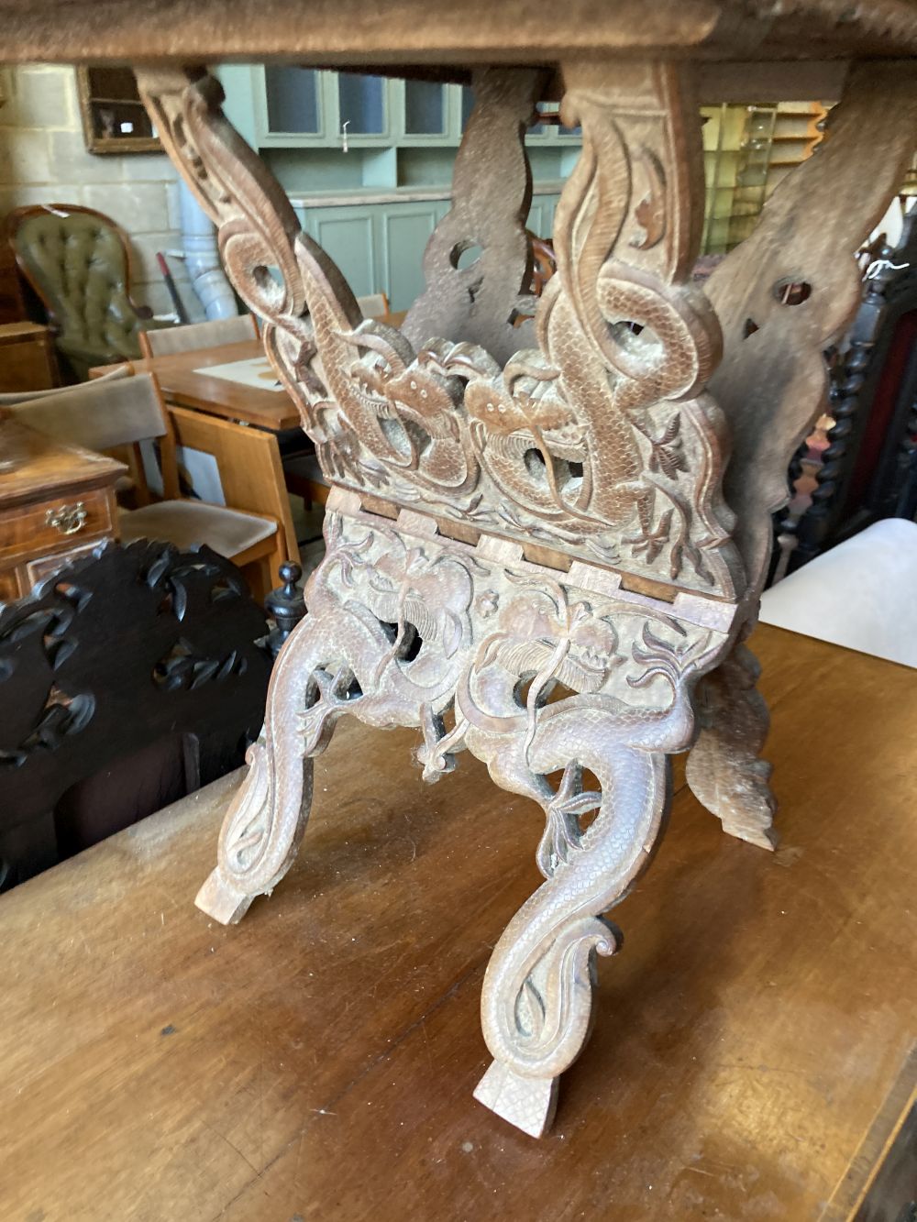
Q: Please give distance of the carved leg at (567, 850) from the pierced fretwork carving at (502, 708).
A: About 0.084 meters.
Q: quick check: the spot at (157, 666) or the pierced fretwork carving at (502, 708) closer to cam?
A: The pierced fretwork carving at (502, 708).
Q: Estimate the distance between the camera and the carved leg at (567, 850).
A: About 0.692 meters.
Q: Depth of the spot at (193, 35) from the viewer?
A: About 0.550 meters.
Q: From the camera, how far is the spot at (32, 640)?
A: About 0.778 meters.
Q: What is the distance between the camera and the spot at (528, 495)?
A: About 0.685 meters.
